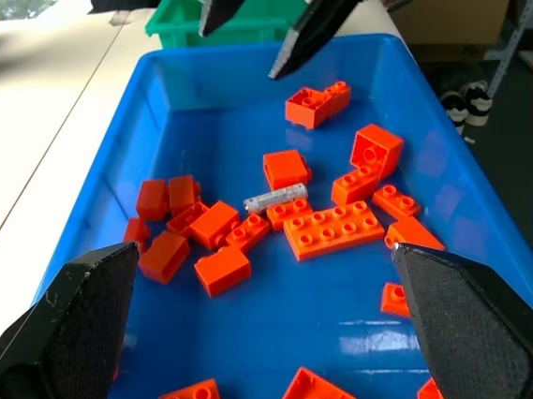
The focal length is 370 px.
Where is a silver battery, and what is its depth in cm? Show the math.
Location: (255, 205)
Edge pixels: (245, 208), (305, 189)
Size in pixels = sqrt((305 - 245)**2 + (208 - 189)**2) = 63 px
True size ~ 4.5 cm
Depth = focal length * true size / size in pixels = 370 * 4.5 / 63 = 26.4 cm
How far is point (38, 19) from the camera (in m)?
0.594
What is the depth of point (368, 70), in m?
0.335
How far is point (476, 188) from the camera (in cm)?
19.2
